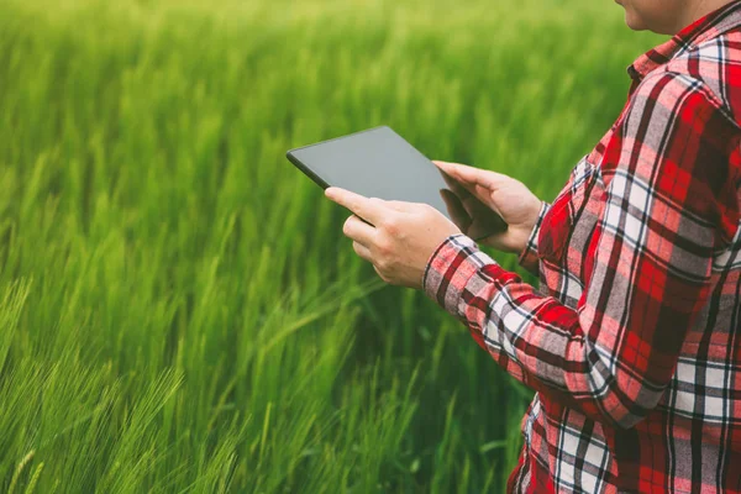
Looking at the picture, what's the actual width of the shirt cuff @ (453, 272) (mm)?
About 70 mm
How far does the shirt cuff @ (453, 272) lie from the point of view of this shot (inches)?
About 45.3 in
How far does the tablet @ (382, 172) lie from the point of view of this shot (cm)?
About 140.7 cm
